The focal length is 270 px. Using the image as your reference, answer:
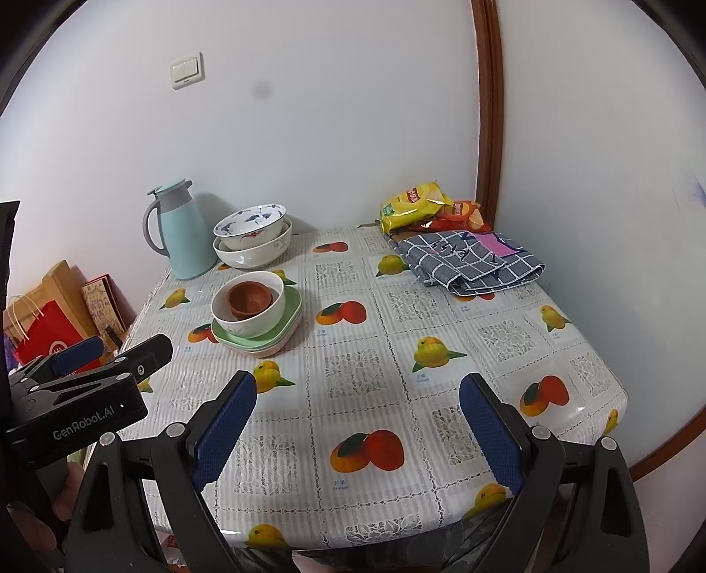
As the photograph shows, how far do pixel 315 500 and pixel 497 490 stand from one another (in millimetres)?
198

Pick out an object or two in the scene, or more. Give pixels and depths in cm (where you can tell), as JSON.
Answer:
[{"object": "blue-patterned bowl", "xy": [251, 225]}, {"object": "light-blue thermos jug", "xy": [181, 232], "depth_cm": 51.5}, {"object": "larger white bowl", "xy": [253, 253], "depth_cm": 52.8}, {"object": "folded checked cloth", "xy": [472, 260], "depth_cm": 51.4}]

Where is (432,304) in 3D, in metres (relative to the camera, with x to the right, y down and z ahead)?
(0.127, 0.007, 0.457)

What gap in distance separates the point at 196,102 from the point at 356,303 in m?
0.64

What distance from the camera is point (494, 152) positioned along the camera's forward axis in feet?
2.09

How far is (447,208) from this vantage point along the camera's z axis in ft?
2.11

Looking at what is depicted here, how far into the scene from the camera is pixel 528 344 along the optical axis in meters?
0.36

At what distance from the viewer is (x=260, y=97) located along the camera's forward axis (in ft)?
1.61

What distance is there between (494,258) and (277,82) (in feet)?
2.13

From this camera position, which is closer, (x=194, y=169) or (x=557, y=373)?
(x=557, y=373)

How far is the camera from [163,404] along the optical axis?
1.026 feet

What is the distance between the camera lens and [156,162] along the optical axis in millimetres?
505

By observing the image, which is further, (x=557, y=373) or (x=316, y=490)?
(x=557, y=373)

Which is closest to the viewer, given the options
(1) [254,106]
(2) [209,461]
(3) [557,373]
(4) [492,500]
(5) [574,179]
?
(2) [209,461]

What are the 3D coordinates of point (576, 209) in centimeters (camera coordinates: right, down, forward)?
(47.5, -20.0, 42.8)

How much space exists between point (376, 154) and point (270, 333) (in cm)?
53.7

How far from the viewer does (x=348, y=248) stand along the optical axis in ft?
2.06

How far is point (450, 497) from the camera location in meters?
0.22
